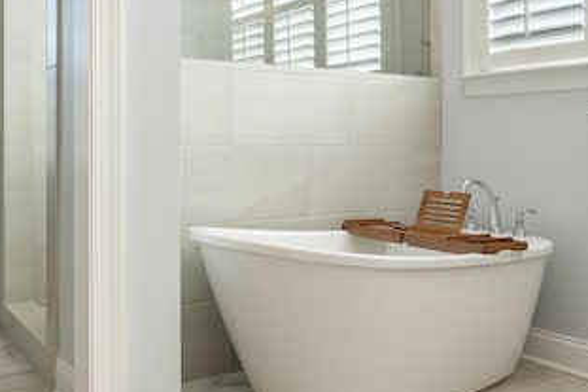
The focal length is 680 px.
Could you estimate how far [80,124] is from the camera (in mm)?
1661

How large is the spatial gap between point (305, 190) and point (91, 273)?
124 cm

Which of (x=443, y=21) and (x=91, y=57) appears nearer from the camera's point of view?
(x=91, y=57)

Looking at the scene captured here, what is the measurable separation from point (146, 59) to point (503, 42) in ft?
5.73

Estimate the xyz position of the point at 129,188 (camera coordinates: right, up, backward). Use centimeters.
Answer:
(-41, 2, -168)

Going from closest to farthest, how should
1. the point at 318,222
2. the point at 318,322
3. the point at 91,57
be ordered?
1. the point at 91,57
2. the point at 318,322
3. the point at 318,222

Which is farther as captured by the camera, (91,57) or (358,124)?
(358,124)

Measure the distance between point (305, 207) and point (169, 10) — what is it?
1221 mm

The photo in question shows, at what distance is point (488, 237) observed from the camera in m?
2.39

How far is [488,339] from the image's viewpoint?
7.55 feet

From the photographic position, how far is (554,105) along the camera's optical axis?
2679mm

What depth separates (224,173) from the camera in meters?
2.52

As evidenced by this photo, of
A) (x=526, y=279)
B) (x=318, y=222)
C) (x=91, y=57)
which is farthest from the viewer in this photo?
(x=318, y=222)

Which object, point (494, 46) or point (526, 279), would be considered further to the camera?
point (494, 46)

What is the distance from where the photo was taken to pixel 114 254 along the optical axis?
1.65m

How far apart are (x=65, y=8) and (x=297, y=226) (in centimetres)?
121

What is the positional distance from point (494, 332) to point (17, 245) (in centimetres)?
215

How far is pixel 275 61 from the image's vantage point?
2.72 meters

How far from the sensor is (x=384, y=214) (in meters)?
3.02

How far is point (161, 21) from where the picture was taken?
1.70m

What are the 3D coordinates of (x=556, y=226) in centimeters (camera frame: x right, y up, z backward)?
(102, -11, -271)

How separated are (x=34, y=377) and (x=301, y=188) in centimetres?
124

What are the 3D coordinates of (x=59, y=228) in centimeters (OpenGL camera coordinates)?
(-78, -10, -224)
